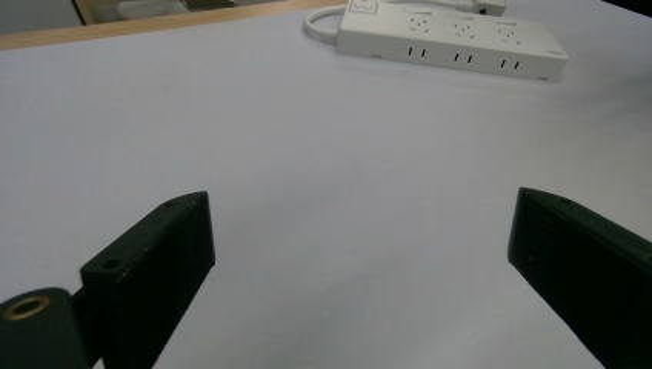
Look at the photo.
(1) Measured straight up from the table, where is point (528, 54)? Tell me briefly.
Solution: Point (528, 54) is 0.9in above the table.
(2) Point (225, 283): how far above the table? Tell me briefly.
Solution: Point (225, 283) is 0.0in above the table.
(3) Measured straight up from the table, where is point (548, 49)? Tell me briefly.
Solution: Point (548, 49) is 1.0in above the table.
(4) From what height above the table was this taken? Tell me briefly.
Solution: The lens's height over the table is 6.1in.
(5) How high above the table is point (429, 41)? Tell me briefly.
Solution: Measured up from the table, point (429, 41) is at 0.9in.
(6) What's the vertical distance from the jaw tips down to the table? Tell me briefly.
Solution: The tool tip's height over the table is 2.6in.
